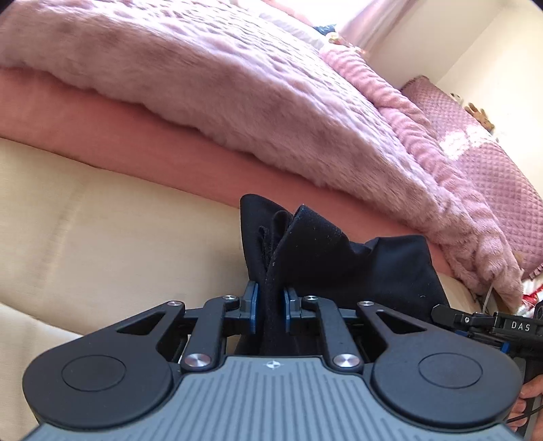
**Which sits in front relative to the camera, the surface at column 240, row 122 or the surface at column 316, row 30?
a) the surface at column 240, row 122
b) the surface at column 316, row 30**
a) the surface at column 240, row 122

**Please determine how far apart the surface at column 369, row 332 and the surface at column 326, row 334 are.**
1.8 cm.

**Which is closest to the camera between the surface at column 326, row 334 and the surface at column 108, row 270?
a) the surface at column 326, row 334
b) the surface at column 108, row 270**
a) the surface at column 326, row 334

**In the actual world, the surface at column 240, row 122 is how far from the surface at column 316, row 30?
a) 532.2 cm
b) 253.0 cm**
b) 253.0 cm

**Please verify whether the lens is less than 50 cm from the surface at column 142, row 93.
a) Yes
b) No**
a) Yes

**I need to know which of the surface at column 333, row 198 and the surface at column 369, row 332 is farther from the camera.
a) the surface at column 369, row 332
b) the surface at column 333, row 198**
b) the surface at column 333, row 198

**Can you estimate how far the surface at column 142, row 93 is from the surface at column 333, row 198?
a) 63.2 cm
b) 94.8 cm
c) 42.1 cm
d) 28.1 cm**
d) 28.1 cm

